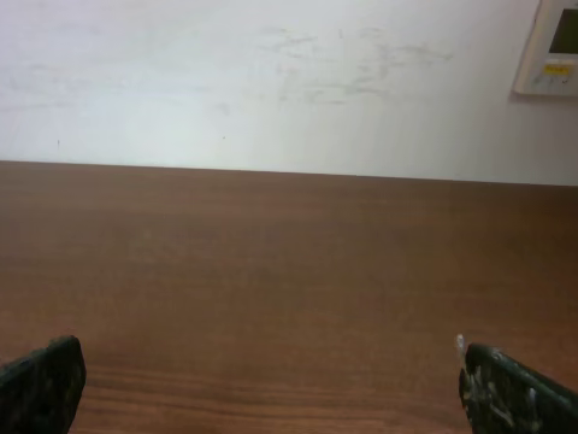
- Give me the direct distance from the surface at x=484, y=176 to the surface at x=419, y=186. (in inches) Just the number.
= 4.6
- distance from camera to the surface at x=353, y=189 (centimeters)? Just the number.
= 58.7
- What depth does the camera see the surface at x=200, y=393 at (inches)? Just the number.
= 10.8
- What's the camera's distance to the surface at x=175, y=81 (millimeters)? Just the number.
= 562
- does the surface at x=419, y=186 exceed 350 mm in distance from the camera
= yes
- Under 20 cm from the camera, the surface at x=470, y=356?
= yes
